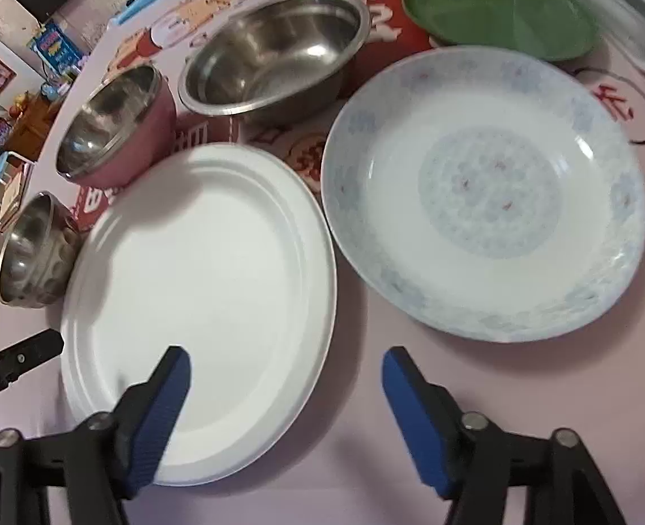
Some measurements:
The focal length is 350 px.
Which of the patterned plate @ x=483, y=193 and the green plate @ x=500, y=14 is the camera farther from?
The green plate

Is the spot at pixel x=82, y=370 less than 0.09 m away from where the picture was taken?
Nope

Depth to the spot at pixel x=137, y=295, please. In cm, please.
About 23.0 cm

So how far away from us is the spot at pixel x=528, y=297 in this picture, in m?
About 0.152 m

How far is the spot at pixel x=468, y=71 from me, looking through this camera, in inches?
About 7.3 in

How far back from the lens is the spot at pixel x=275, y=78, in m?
About 0.261 m

